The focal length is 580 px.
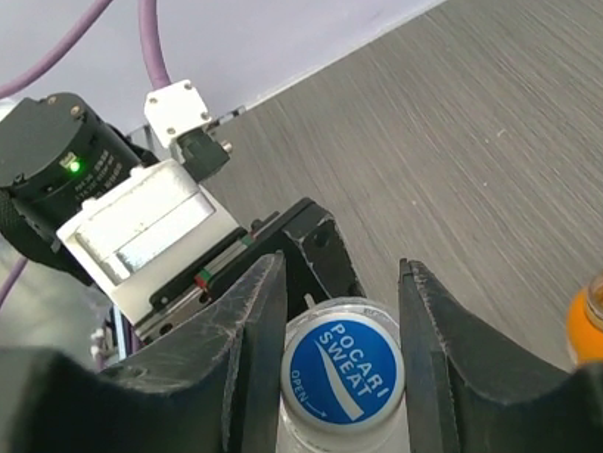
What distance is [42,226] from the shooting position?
27.2 centimetres

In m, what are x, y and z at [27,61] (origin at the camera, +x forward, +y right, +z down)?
(0.713, -0.327, -0.198)

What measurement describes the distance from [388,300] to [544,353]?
0.474ft

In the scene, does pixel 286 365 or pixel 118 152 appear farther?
pixel 118 152

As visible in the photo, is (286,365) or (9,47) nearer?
(286,365)

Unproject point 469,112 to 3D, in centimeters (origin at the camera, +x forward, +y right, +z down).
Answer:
(61.2, 18.4, -12.4)

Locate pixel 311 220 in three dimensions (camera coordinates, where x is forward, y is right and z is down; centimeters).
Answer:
(25.2, 0.5, -0.3)

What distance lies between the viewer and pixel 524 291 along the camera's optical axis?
482mm

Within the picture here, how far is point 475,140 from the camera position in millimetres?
589

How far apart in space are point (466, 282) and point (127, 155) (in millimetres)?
334

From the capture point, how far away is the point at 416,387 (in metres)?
0.103

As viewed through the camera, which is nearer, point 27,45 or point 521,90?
point 521,90

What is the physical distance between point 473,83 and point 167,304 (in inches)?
19.65

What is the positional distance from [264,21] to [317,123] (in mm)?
170

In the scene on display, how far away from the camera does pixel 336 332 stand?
134 millimetres

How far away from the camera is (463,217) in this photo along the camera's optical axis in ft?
1.790

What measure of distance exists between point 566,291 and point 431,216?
0.148m

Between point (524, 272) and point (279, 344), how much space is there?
1.376 feet

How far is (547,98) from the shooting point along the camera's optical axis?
1.907 feet

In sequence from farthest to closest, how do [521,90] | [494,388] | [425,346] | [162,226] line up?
[521,90] → [162,226] → [425,346] → [494,388]

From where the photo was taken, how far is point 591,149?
528 millimetres

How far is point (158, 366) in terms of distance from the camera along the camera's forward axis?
79 mm

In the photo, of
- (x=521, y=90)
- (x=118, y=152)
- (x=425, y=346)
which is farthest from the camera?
(x=521, y=90)
